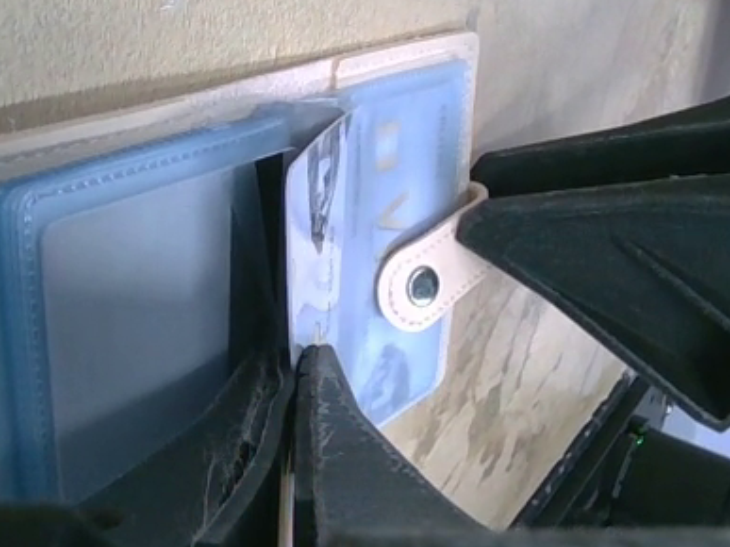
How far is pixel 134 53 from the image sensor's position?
0.401ft

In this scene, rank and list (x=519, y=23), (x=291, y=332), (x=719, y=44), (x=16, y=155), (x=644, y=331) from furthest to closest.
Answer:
1. (x=719, y=44)
2. (x=519, y=23)
3. (x=644, y=331)
4. (x=291, y=332)
5. (x=16, y=155)

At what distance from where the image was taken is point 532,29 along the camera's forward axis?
0.237 m

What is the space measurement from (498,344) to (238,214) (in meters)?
0.163

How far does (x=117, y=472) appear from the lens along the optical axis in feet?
0.468

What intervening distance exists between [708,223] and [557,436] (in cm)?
22.4

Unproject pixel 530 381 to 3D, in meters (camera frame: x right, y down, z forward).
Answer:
(0.067, 0.043, 0.334)

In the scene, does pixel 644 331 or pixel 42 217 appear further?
pixel 644 331

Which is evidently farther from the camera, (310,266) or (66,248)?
(310,266)

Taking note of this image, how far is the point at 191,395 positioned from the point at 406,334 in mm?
73

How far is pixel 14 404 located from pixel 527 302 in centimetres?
21.7

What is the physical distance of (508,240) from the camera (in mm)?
199

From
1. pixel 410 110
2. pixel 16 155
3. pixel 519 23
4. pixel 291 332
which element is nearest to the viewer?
pixel 16 155

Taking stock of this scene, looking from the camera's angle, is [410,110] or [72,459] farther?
[410,110]

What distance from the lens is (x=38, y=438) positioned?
0.123 meters

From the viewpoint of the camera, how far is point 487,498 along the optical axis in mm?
334

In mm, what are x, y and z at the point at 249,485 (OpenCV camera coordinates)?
(-12, 22, 85)

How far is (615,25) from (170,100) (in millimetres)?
216

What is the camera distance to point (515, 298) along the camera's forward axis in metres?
0.292

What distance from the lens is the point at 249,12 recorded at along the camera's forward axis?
5.50 inches

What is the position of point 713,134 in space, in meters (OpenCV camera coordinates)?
(0.088, -0.035, 0.205)

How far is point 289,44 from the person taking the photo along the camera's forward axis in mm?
151

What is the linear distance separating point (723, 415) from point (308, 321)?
0.110 meters
